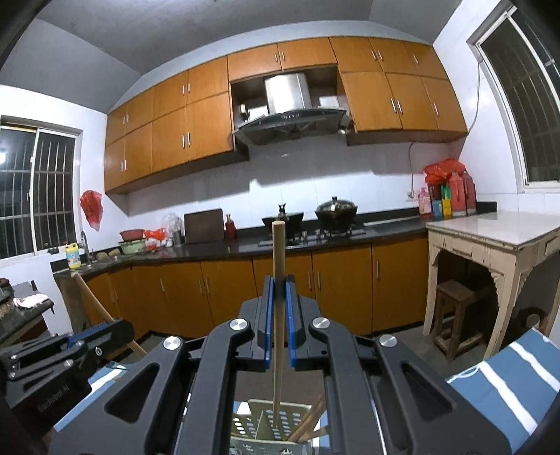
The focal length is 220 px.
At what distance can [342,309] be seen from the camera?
1.308m

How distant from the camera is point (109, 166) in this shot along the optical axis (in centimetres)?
175.5

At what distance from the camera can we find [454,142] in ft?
4.763

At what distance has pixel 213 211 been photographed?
194.5 cm

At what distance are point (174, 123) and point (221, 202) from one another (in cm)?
87.0

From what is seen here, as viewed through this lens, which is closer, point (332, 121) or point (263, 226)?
point (332, 121)

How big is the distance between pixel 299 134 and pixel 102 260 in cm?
216.9

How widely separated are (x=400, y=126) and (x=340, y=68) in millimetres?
668

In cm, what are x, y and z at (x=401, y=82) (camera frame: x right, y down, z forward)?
(99.7, -118.6, 126.1)

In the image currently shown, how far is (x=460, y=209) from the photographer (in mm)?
1281

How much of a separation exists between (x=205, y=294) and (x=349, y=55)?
221.0cm

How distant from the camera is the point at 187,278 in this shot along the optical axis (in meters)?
1.450

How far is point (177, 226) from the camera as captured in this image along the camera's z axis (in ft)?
6.508

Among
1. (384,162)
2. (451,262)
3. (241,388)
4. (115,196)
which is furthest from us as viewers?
(115,196)

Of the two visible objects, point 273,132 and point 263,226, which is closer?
point 273,132

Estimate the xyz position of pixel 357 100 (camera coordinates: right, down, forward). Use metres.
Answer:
(0.589, -0.955, 1.345)

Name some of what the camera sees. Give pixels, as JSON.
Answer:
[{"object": "pale side table", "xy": [497, 241]}]

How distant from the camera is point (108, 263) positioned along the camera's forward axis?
139.2 centimetres
